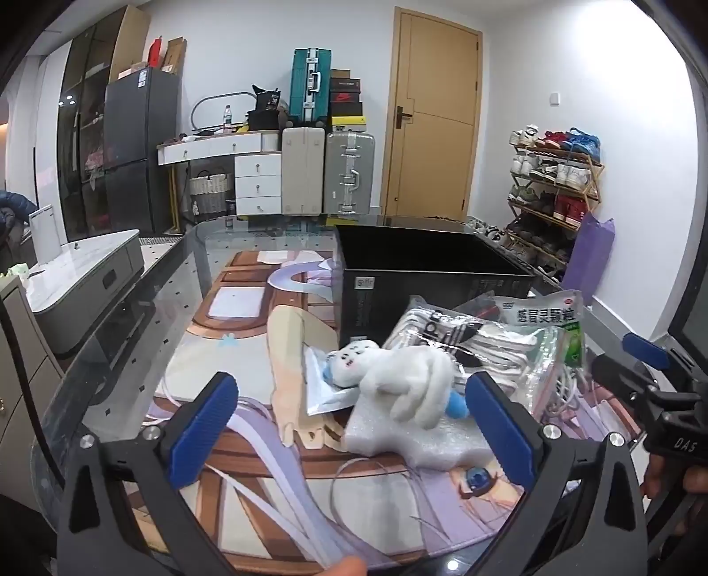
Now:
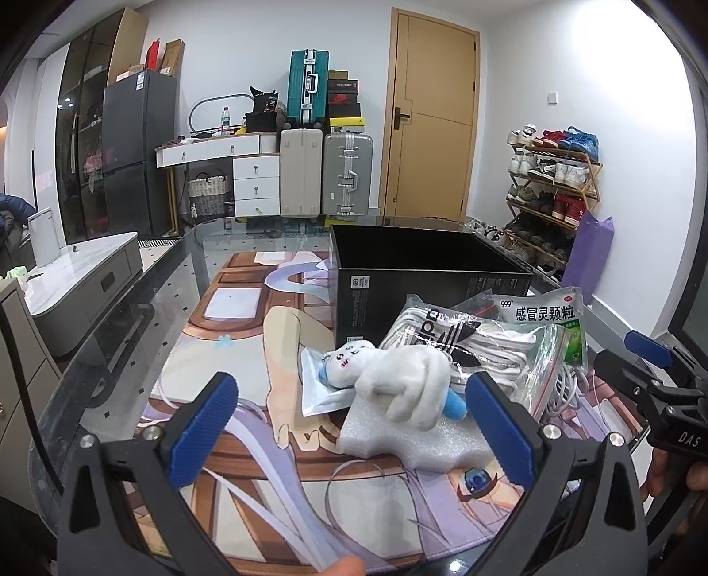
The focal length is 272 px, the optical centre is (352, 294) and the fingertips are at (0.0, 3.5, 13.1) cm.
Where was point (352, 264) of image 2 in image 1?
[357, 265]
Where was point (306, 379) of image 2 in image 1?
[311, 379]
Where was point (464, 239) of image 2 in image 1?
[466, 240]
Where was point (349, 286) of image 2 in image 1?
[353, 287]
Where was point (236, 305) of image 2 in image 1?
[239, 304]
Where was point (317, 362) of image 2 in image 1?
[321, 361]
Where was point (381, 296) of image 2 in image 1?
[385, 296]
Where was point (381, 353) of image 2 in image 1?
[385, 354]
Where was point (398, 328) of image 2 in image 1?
[401, 329]
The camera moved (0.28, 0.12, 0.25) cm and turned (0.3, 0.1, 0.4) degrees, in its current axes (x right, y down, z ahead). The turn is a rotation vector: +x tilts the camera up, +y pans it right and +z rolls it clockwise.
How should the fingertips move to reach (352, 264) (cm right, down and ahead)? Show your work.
Same point in image 1: (357, 265)
Lens distortion: small
With the camera's turn undone = (357, 265) rotated by (-0.3, -0.1, -0.4) degrees = (356, 266)
Shift in x = 356 - 352 = 4 px, too small to triangulate
Estimated depth ≈ 30.2 cm
Right of the camera = (x - centre x) * depth / focal length = (352 - 352) * 30.2 / 272 = 0.0 cm
Down from the camera = (y - centre y) * depth / focal length = (264 - 294) * 30.2 / 272 = -3.3 cm
From the fingertips = (right, down, depth) - fingertips = (0.0, -3.3, 30.2) - (0.0, 3.5, 13.1) = (0.0, -6.8, 17.1) cm
Between the fingers? no
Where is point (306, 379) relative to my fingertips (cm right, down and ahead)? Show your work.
Same point in image 1: (311, 379)
Lens distortion: small
With the camera's turn undone = (311, 379) rotated by (-0.3, -0.1, -0.4) degrees = (311, 381)
Shift in x = 311 - 306 = 5 px, too small to triangulate
Estimated depth ≈ 17.4 cm
Right of the camera ≈ -3.0 cm
Down from the camera ≈ 5.7 cm
From the fingertips = (right, down, depth) - fingertips = (-3.0, 5.7, 17.4) - (0.0, 3.5, 13.1) = (-3.0, 2.2, 4.3) cm
Between the fingers? no
